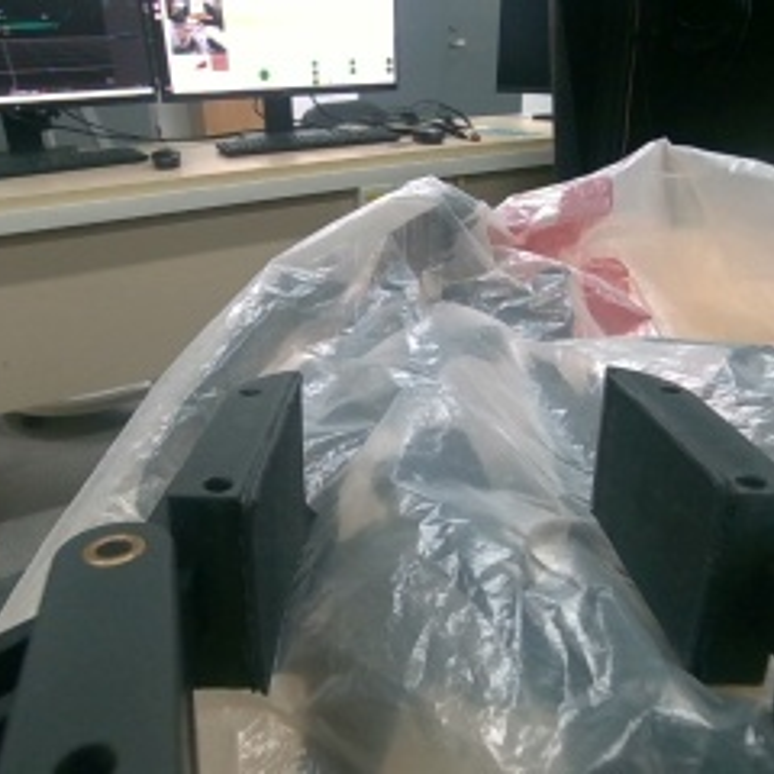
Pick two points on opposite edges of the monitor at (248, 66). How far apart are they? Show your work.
True size ≈ 57.8 cm
Endpoints: (162, 66), (395, 66)
Size in pixels = 395 - 162 = 233 px
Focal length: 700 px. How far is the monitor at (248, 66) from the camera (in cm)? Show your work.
Distance = focal length * true size / size in pixels = 700 * 57.8 / 233 = 173.6 cm
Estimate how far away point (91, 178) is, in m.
1.378
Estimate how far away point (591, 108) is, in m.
1.368
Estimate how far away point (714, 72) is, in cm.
135.5
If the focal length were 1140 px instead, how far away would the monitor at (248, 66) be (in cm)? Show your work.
Distance = focal length * true size / size in pixels = 1140 * 57.8 / 233 = 282.8 cm
